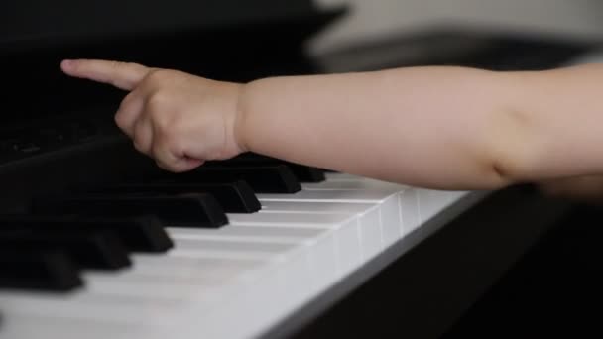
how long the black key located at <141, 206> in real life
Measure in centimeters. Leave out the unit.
8.8
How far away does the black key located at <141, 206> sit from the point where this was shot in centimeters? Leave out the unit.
58.5
